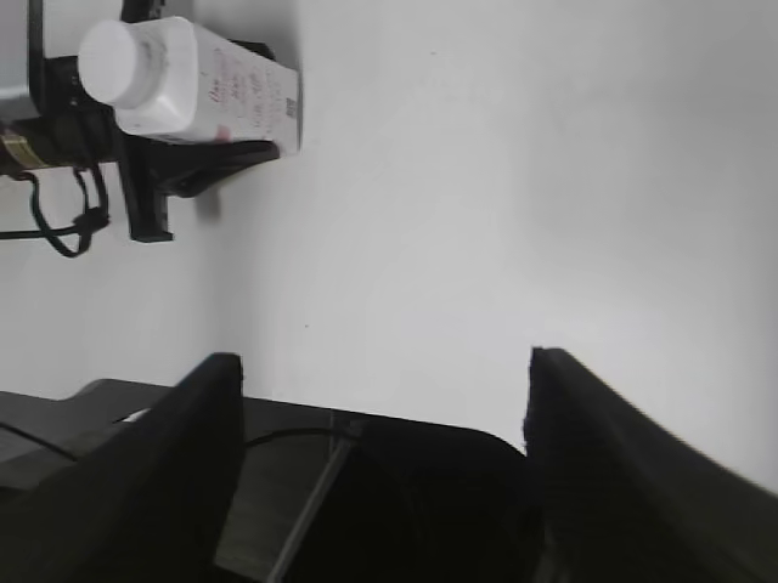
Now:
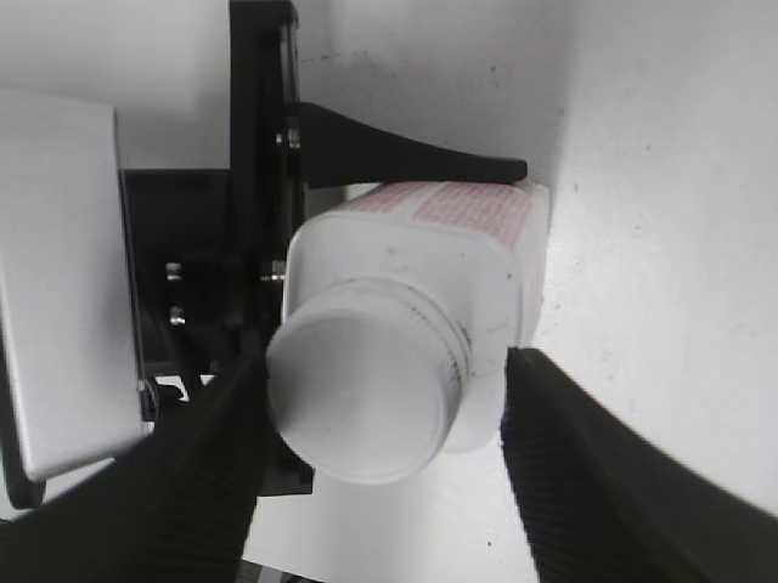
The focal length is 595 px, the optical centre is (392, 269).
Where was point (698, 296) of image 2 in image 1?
[378, 121]
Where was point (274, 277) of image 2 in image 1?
hidden
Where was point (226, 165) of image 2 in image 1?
hidden
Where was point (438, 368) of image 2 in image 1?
[134, 31]
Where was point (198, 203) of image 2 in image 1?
hidden
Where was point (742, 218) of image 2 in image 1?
[387, 71]
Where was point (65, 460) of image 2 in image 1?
[6, 92]
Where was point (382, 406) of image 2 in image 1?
[116, 52]
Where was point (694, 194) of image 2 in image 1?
[364, 64]
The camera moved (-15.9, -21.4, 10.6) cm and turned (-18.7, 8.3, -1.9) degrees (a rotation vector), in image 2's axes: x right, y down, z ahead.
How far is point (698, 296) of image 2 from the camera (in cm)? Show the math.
Same point in image 1: (378, 121)
Lens distortion: small
With the camera's turn undone = (378, 121) rotated by (18.7, -8.3, 1.9) degrees = (290, -119)
Disparity in y = -119 - 296 = -415 px
Pixels from centre = -119 - 269 = -388 px
Depth = (focal length * move down - pixels from centre * move ahead) / disparity = (595 * (-21.4) - (-388) * 10.6) / (-415) = (-12733 - (-4112.8)) / (-415) = -8620.2 / (-415) = 20.8 cm
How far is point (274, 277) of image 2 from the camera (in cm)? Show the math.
Same point in image 1: hidden, so can't triangulate
Estimated depth ~ 16.6 cm
